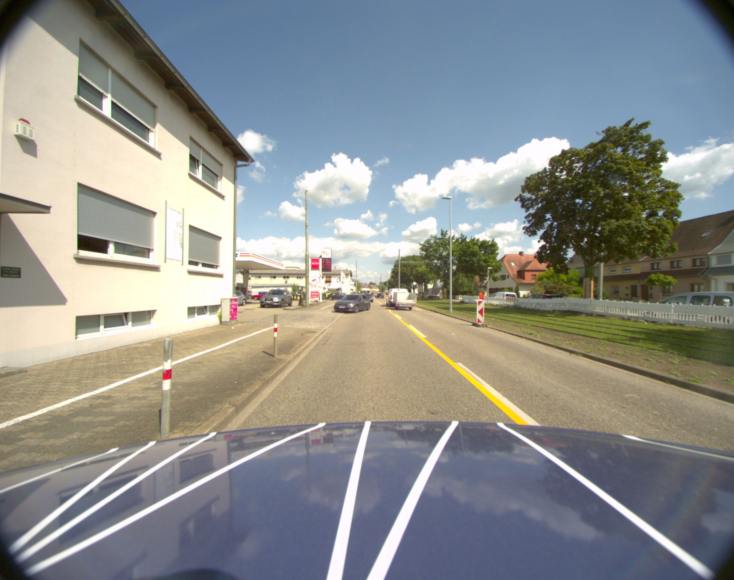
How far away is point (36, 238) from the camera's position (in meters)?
4.63

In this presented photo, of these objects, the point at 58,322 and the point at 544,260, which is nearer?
the point at 58,322

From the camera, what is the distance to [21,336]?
4.44 meters

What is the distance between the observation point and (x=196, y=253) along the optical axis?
9.02 m

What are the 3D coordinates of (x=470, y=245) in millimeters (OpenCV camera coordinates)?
(13933, -6392, 35074)

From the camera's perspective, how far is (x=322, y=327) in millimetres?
12046

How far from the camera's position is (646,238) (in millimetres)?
14322

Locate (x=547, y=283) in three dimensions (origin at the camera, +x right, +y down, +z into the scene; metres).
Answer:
(26.47, -1.43, 38.06)

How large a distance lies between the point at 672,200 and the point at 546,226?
6.96 metres

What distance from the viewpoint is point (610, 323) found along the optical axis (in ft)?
45.6

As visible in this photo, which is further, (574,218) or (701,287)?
(701,287)

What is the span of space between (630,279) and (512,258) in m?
23.7

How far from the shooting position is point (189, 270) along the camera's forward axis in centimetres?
879

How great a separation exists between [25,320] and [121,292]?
70.8 inches

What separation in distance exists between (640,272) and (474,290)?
3006 cm

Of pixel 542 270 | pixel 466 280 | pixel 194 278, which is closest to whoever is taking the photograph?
pixel 194 278

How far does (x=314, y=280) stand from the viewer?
1399 inches

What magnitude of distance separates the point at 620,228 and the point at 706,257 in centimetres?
2131

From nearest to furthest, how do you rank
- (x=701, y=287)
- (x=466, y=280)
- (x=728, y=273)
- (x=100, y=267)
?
(x=100, y=267) → (x=728, y=273) → (x=701, y=287) → (x=466, y=280)

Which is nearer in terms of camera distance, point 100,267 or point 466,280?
point 100,267

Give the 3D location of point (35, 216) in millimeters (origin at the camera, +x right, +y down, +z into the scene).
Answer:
(-5158, -1185, 3990)

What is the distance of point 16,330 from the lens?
438 cm

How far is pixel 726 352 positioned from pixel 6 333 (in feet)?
53.5
